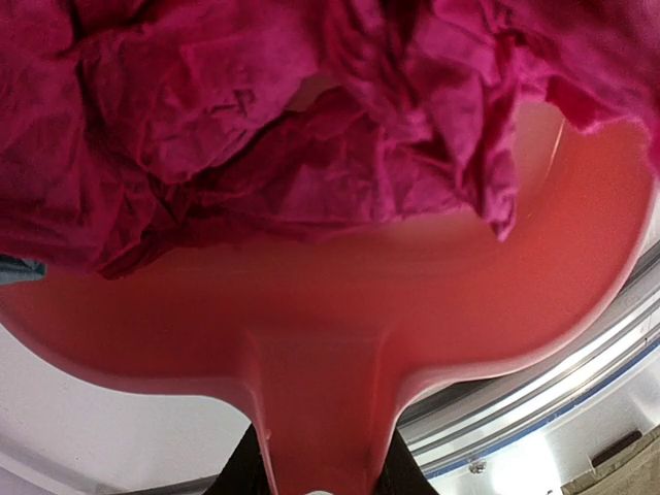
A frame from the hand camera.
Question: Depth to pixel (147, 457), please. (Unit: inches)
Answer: 6.5 inches

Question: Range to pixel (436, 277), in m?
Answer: 0.078 metres

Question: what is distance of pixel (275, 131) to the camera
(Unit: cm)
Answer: 5.7 centimetres

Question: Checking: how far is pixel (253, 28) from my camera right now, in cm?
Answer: 4.3 centimetres

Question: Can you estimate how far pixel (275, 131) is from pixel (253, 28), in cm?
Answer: 1.8 centimetres

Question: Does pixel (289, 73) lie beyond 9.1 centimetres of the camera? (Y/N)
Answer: N

